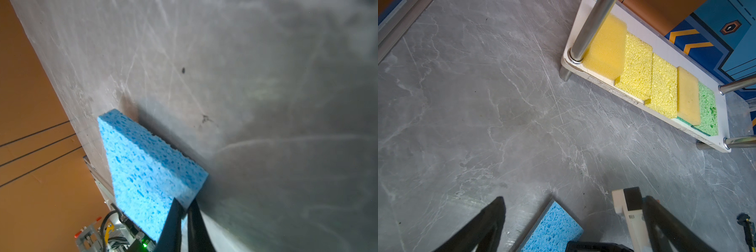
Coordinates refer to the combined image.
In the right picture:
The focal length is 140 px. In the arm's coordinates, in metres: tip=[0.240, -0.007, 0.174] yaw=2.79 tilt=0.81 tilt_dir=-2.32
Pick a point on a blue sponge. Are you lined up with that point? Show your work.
Blue sponge: at (553, 229)
Spot straight below the gripper: (536, 181)
Error right in the image: about 0.029 m
Error up in the image: about -0.066 m
Image right, in the arm's axes = (cos(yaw), sin(yaw)) = (cos(2.79), sin(2.79)) = (-0.939, 0.344)
Image up, in the arm's axes = (-sin(yaw), cos(yaw)) = (-0.344, -0.939)
Move = error right * image right + error up * image up = 0.029 * (-0.939, 0.344) + (-0.066) * (-0.344, -0.939) = (-0.005, 0.072) m
Target = tip + move = (0.240, -0.007) + (-0.005, 0.072) = (0.235, 0.065) m
Length of the move = sqrt((-0.005)^2 + 0.072^2) = 0.072 m
Lined up (within 0.02 m)? 0.072 >= 0.02, so no
